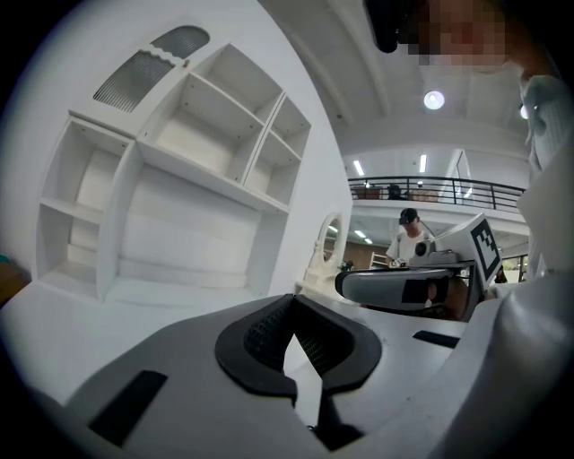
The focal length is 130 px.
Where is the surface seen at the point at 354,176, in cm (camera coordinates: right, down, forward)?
(273.9, -225.4, 522.4)

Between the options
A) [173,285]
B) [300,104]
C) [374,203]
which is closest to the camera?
[173,285]

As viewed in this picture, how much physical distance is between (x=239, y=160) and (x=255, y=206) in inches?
10.70

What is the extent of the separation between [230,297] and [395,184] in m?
5.00

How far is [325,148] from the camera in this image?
4.481 feet

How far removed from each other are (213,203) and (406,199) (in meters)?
4.56

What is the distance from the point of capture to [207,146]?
1.866 ft

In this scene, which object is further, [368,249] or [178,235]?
[368,249]

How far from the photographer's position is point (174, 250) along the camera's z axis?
0.53m

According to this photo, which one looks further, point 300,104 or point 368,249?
point 368,249

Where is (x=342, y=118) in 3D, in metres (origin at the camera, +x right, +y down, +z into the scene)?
(1.842, -3.909, 3.843)

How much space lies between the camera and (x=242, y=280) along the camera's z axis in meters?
0.80

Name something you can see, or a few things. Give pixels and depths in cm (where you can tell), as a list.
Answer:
- white shelf hutch (179,179): 51.0 cm
- oval mirror (330,238)

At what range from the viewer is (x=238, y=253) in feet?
2.58

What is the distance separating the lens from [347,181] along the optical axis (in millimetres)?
1991

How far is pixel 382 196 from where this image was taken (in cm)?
368.6

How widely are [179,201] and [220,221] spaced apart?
230 millimetres

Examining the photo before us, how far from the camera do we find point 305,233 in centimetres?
126.3
